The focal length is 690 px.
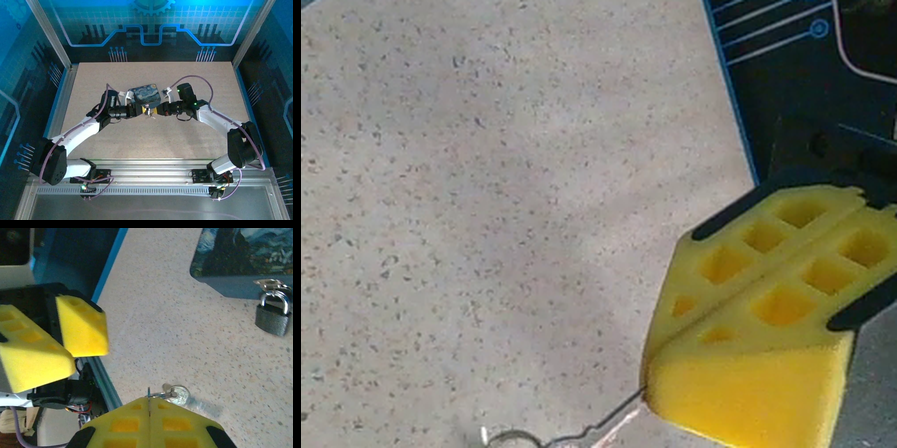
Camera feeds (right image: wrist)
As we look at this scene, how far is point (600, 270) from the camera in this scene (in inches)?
17.12

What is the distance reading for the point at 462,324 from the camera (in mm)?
324

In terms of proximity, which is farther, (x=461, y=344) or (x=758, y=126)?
(x=758, y=126)

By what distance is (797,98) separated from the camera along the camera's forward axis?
714 millimetres

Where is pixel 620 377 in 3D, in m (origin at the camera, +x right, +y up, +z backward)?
(0.013, -0.096, -0.423)

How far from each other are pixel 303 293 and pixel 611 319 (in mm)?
212

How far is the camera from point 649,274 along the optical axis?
485mm

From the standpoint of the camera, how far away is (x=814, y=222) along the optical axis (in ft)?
0.504

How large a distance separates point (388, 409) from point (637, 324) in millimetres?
212

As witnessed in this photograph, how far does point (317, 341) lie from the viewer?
0.849 ft

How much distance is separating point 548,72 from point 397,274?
190mm

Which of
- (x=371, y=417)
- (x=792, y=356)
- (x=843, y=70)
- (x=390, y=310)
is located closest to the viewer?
(x=792, y=356)

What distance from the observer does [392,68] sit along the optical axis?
1.076 feet

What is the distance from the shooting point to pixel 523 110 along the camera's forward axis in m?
0.407

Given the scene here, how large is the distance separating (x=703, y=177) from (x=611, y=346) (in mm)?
227

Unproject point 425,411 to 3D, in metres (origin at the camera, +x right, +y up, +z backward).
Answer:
(-0.076, -0.082, -0.292)

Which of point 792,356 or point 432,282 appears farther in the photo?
point 432,282

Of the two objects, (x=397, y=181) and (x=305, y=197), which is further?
(x=397, y=181)

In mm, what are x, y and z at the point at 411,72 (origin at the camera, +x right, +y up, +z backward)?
(-91, 73, -339)

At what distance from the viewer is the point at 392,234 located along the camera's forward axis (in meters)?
0.303

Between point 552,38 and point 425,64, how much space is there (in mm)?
125

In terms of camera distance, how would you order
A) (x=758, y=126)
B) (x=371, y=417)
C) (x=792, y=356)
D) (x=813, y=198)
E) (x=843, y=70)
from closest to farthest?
(x=792, y=356)
(x=813, y=198)
(x=371, y=417)
(x=843, y=70)
(x=758, y=126)

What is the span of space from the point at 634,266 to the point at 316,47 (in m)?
0.248
